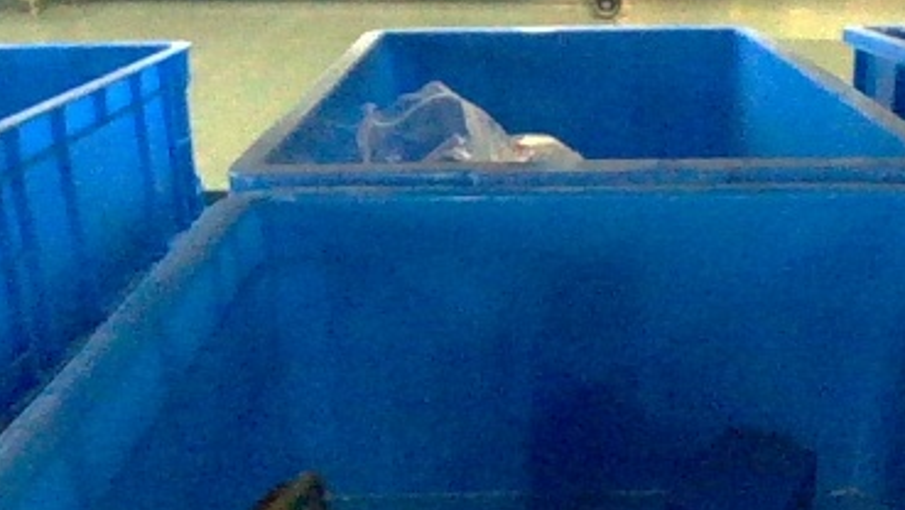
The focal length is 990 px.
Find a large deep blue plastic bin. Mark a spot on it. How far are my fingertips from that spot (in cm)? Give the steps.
Where the fingertips would meet: at (630, 509), depth ≈ 10.0 cm
Large deep blue plastic bin: at (786, 136), depth ≈ 72.2 cm
Forward = object depth - fingertip depth = 72.2 - 10.0 = 62.2 cm
Right of the fingertips ≈ 16.8 cm
Down from the fingertips ≈ -13.3 cm
Straight-line distance = √(forward² + right² + down²) = √(62.2² + 16.8² + (-13.3)²) = 65.8 cm
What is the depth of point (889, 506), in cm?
46.1
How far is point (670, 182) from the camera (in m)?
0.447
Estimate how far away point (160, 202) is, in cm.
81.5
